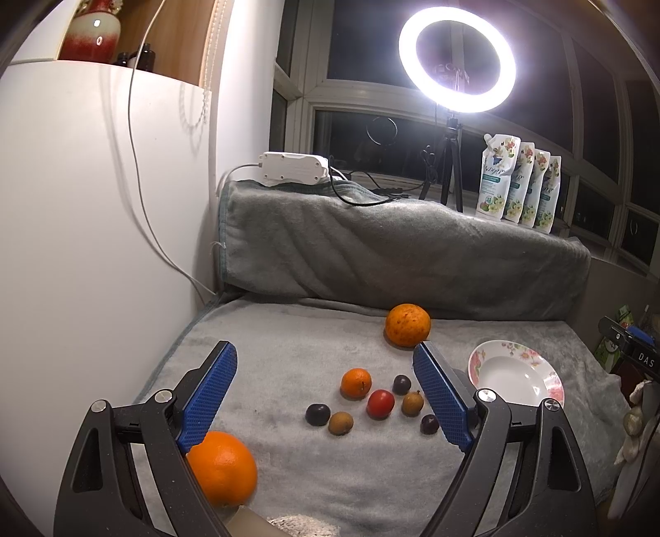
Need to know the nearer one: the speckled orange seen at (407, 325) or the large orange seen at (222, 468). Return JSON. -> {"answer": "large orange"}
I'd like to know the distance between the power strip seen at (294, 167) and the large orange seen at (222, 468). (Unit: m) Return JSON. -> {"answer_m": 0.428}
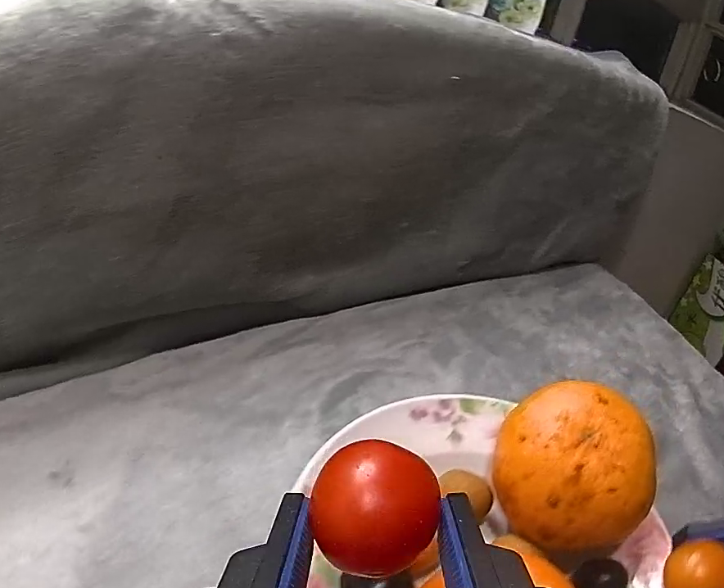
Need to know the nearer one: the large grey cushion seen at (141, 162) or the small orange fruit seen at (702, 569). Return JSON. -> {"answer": "small orange fruit"}
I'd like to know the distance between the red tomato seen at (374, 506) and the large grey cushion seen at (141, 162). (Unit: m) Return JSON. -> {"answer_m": 0.173}
